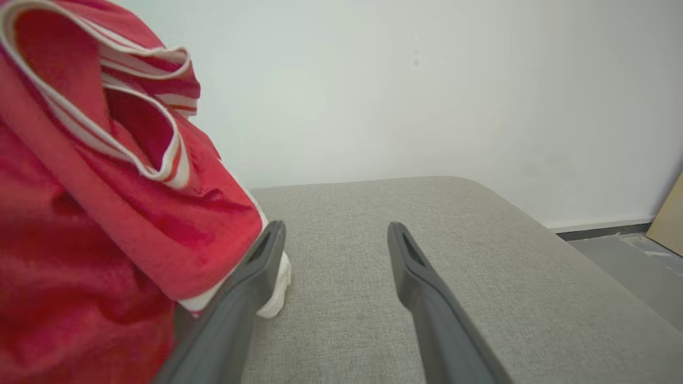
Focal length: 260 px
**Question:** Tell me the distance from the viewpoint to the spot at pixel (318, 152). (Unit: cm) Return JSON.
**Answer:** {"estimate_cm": 61.4}

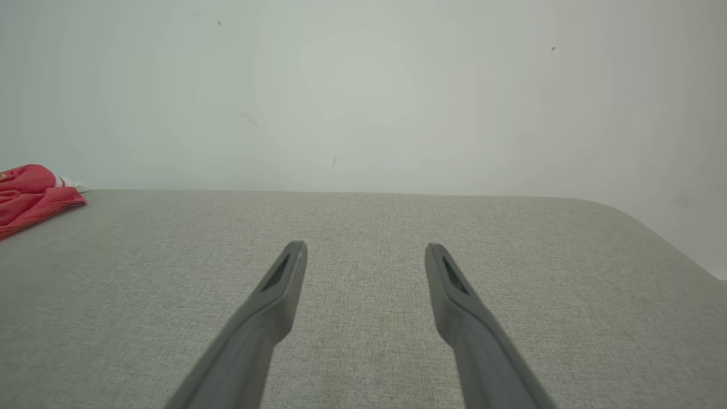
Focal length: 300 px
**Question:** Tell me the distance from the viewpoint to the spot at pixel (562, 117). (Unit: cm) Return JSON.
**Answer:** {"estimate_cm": 52.3}

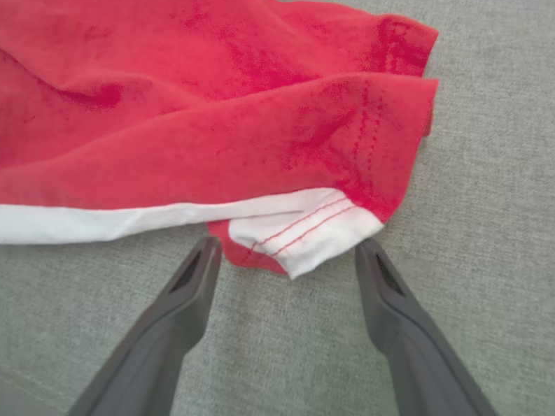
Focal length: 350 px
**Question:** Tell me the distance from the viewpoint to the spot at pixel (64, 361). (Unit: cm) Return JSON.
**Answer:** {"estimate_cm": 12.1}

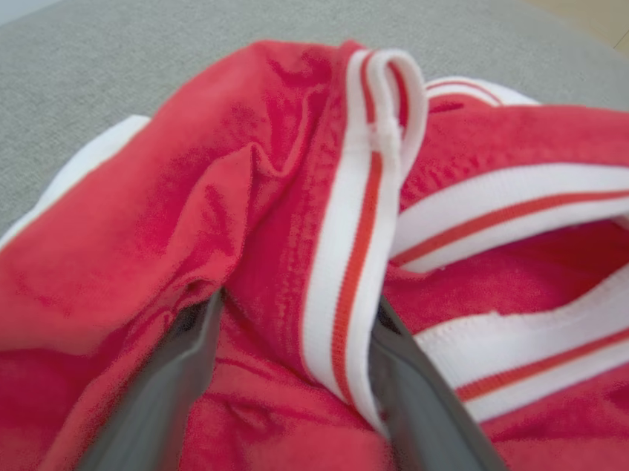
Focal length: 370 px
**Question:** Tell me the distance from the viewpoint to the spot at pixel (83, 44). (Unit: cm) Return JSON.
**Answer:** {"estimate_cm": 19.1}

